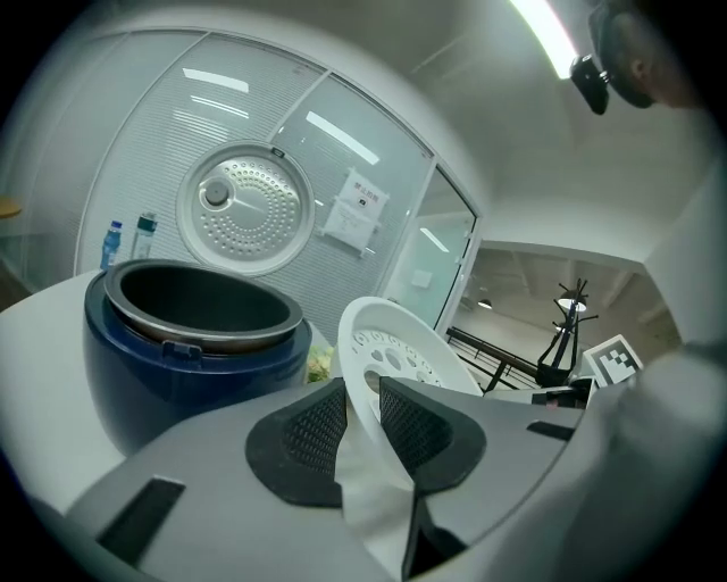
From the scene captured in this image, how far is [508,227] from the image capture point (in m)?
1.560

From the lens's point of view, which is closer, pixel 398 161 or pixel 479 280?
pixel 398 161

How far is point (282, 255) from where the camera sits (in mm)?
336

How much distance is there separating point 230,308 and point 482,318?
637.2 centimetres

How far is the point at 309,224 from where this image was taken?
349mm

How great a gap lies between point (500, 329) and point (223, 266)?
6.330 metres

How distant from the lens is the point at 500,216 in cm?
166.0

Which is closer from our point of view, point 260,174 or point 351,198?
point 260,174

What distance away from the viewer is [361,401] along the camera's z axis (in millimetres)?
101

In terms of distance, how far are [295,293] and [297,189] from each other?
80.8 cm

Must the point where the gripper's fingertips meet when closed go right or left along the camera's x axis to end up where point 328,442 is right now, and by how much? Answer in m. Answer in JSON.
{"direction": "left", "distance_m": 0.028}

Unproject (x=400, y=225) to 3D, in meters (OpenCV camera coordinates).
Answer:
(0.297, -0.530, 1.267)

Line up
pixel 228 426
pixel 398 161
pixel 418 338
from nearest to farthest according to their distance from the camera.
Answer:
pixel 228 426, pixel 418 338, pixel 398 161

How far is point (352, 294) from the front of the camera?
124.0 cm

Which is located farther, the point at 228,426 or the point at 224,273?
the point at 224,273

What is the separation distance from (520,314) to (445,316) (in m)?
4.448

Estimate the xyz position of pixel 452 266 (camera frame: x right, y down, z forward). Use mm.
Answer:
(1044, -314, 1838)

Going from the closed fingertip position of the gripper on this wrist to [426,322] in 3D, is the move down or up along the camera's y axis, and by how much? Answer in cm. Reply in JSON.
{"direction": "down", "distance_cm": 28.0}

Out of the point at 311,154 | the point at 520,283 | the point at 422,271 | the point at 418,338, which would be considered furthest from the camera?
the point at 520,283

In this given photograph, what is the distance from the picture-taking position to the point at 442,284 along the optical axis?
189.0cm

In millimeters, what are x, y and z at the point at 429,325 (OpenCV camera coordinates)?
(773, 365, 1868)

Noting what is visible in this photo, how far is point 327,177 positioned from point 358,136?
40.6 centimetres

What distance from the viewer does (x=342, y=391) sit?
98mm

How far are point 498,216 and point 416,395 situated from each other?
2.502 m

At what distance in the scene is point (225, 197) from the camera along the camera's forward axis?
24.1 cm

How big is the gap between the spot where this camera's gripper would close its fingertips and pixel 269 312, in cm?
21.6

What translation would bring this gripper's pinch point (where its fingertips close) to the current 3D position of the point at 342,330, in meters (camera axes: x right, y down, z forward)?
(-0.024, -0.024, 0.027)
